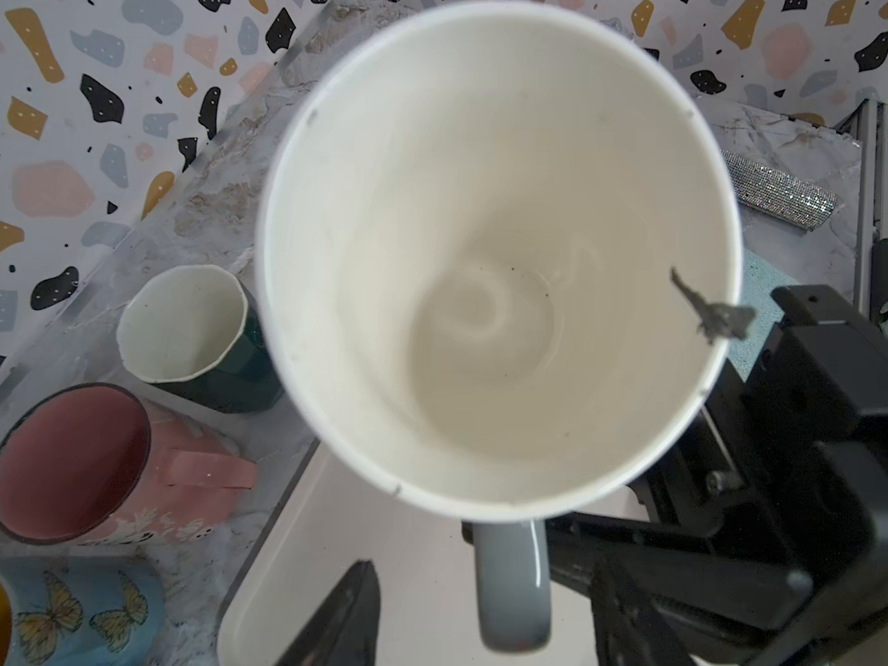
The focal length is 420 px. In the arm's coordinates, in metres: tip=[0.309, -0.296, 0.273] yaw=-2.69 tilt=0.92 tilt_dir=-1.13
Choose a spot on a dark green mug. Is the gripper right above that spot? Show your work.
Dark green mug: at (190, 339)
Going straight down, the gripper lands at: (483, 589)
Offset right in the picture ≈ -0.220 m
Offset up in the picture ≈ 0.151 m
Picture right, in the arm's axes = (cos(yaw), sin(yaw)) = (cos(-2.69), sin(-2.69)) = (-0.900, -0.436)
Picture up, in the arm's axes = (-sin(yaw), cos(yaw)) = (0.436, -0.900)
Move = offset right × picture right + offset up × picture up = -0.220 × (-0.900, -0.436) + 0.151 × (0.436, -0.900) = (0.264, -0.040) m
Target = tip + move = (0.309, -0.296) + (0.264, -0.040) = (0.573, -0.336) m
Length of the move = √(0.264² + (-0.040)²) = 0.267 m
Lined up (within 0.02 m)? 0.267 ≥ 0.02, so no
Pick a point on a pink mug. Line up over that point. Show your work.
Pink mug: at (111, 470)
Going straight down, the gripper lands at: (483, 589)
Offset right in the picture ≈ -0.265 m
Offset up in the picture ≈ 0.064 m
Picture right, in the arm's axes = (cos(yaw), sin(yaw)) = (cos(-2.69), sin(-2.69)) = (-0.900, -0.436)
Picture up, in the arm's axes = (-sin(yaw), cos(yaw)) = (0.436, -0.900)
Move = offset right × picture right + offset up × picture up = -0.265 × (-0.900, -0.436) + 0.064 × (0.436, -0.900) = (0.266, 0.058) m
Target = tip + move = (0.309, -0.296) + (0.266, 0.058) = (0.575, -0.238) m
Length of the move = √(0.266² + 0.058²) = 0.272 m
Lined up before the move (within 0.02 m)? 0.272 ≥ 0.02, so no
